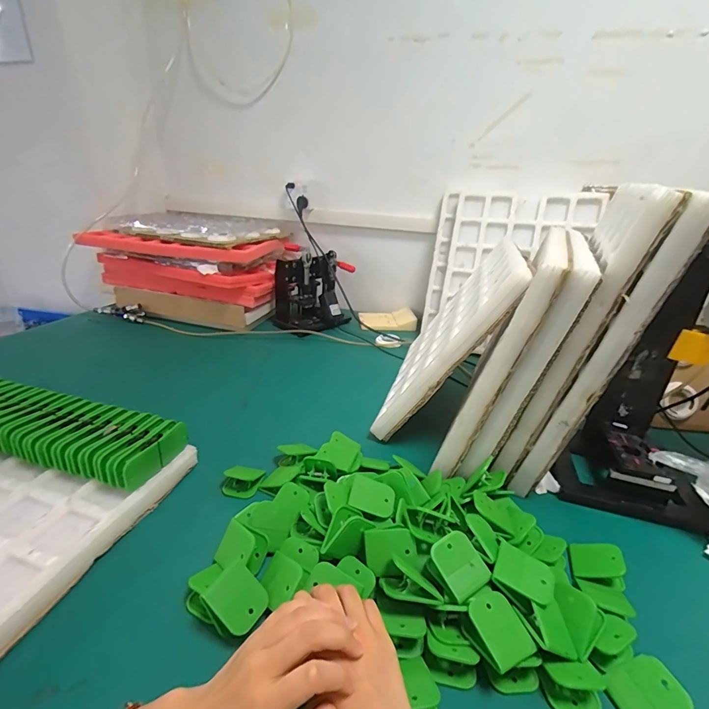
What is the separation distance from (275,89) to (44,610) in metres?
1.24

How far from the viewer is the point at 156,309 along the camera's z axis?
1109mm

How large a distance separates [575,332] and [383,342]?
630mm

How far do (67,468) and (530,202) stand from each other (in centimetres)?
108.7

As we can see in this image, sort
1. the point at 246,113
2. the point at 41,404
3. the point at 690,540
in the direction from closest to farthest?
the point at 690,540, the point at 41,404, the point at 246,113

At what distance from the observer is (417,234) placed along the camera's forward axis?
3.837 feet

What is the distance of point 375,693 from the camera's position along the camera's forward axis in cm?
28.7

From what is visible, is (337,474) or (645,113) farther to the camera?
(645,113)

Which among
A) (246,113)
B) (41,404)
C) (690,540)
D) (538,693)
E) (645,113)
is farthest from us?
(246,113)

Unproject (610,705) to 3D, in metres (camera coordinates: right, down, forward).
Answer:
(0.225, 0.309, 0.342)

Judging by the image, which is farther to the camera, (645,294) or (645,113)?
(645,113)

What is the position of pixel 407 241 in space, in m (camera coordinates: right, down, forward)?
(0.161, -0.345, 1.184)

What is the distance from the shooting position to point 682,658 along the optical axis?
395 millimetres

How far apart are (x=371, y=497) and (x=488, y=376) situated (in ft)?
0.69

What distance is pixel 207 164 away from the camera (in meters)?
1.25

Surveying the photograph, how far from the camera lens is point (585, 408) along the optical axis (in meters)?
0.49

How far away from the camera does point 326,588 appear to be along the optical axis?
338 mm

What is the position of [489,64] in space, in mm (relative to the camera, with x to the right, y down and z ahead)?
(337, -727, 973)

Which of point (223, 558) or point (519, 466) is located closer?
point (223, 558)

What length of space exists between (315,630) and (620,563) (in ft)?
1.23

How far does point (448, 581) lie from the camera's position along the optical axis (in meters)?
0.38

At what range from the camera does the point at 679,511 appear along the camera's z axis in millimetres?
543

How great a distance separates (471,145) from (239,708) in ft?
3.91
